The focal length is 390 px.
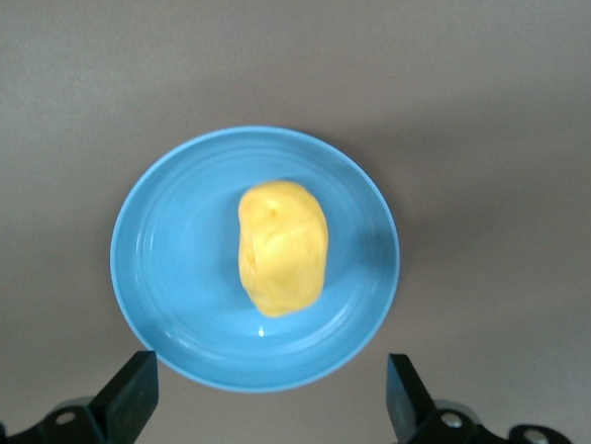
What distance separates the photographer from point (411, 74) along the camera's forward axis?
0.860 feet

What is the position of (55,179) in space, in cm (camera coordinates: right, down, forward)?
(-16.4, -2.9, 26.8)

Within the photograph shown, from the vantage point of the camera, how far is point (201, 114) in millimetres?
261

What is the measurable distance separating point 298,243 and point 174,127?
0.378ft

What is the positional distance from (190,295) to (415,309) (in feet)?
0.58

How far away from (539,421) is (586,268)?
0.15 meters

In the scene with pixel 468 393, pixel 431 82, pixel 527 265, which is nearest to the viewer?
pixel 431 82

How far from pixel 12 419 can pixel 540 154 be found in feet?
1.52

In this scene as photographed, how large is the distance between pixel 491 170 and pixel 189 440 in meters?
0.33

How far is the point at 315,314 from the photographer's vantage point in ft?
1.00

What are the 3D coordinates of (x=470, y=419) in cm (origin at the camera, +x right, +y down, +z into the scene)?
(4.8, 5.4, 10.6)

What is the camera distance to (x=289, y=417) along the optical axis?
1.102 feet

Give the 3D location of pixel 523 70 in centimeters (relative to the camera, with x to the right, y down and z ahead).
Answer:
(15.8, -10.5, 26.6)

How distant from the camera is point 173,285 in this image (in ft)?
0.95

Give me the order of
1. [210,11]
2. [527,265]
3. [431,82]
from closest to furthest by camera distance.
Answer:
[210,11], [431,82], [527,265]

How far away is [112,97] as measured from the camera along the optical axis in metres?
0.26

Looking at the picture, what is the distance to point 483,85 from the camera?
267 mm

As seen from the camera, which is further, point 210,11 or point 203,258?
point 203,258

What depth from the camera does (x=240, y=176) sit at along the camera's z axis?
0.885ft

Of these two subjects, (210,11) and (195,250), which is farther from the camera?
(195,250)

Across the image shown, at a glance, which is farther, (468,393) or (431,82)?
(468,393)

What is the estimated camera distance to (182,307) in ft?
0.97

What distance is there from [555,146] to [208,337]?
0.30 meters
